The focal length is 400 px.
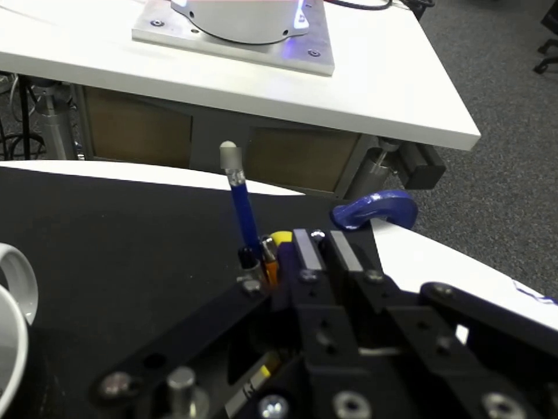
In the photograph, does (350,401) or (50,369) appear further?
(50,369)

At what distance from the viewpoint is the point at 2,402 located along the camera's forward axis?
133 millimetres

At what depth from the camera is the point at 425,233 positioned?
4.810 ft

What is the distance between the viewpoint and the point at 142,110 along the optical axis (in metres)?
0.660

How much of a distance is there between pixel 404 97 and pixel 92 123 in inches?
20.25

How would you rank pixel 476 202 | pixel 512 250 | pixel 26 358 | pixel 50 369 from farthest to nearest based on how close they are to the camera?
pixel 476 202
pixel 512 250
pixel 50 369
pixel 26 358

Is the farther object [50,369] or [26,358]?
[50,369]

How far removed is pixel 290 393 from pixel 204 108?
468 millimetres

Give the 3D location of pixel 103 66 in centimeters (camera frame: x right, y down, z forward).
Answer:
(-19.3, -15.7, 41.9)

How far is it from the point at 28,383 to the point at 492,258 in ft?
5.088

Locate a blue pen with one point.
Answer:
(244, 215)

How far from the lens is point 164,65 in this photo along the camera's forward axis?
0.446 m

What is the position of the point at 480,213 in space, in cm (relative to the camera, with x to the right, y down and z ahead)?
(76.1, 1.6, 159.9)

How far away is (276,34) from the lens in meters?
0.506

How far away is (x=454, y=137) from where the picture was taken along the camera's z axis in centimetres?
49.4

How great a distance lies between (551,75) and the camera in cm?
263.0

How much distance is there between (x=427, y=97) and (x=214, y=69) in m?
0.272

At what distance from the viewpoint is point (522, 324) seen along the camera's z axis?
0.110 metres

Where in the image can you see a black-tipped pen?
(247, 256)
